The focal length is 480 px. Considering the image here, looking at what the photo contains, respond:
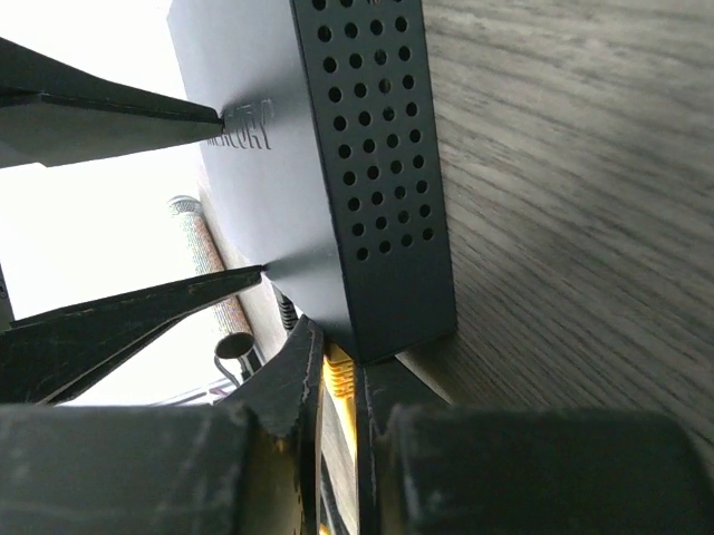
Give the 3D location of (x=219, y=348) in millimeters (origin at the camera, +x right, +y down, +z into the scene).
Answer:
(-127, 74, 441)

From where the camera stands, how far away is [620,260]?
2.57 inches

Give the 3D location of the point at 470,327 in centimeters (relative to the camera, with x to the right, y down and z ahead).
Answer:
(2.4, 1.3, 10.5)

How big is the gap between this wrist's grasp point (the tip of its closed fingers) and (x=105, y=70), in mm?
471

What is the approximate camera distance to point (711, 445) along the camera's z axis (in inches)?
2.40

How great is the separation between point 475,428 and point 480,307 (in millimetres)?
68

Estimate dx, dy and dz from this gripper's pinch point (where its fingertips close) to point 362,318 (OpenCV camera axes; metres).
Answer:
(0.006, -0.007, -0.051)

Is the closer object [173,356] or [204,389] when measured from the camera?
[173,356]

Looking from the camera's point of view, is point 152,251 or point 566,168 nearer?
point 566,168

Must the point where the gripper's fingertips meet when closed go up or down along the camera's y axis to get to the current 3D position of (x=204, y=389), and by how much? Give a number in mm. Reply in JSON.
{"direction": "down", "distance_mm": 178}

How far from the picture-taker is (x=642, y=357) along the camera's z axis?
6.7 centimetres

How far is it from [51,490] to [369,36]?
8.0 centimetres

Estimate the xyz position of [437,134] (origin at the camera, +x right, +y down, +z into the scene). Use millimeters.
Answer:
(16, -26, 95)

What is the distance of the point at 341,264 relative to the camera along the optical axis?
93mm

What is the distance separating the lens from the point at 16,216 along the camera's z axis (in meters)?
0.530

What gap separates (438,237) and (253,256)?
9.1cm

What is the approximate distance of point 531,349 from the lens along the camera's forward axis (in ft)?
0.288

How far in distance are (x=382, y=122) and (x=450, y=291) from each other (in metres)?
0.039

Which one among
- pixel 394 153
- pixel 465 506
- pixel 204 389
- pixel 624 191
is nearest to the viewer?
pixel 465 506

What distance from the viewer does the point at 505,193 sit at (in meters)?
0.082

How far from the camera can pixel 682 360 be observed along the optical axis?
6.1 centimetres

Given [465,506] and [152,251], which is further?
[152,251]

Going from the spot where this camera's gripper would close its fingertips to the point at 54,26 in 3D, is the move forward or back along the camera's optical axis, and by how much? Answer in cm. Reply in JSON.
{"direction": "forward", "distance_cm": 29.8}

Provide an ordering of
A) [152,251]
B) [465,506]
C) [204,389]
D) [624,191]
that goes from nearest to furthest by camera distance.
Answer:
[465,506] → [624,191] → [152,251] → [204,389]

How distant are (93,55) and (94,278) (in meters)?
0.274

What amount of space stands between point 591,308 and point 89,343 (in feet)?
0.348

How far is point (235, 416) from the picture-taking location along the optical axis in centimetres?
3.6
